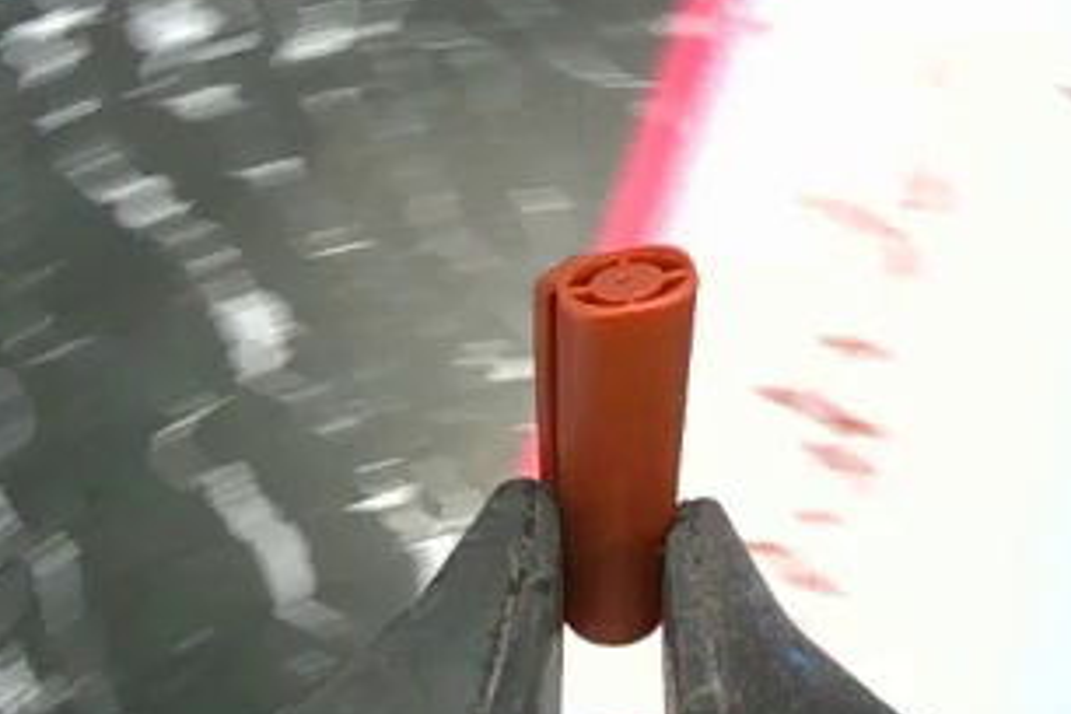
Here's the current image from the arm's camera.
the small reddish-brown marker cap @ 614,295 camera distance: 13 centimeters.
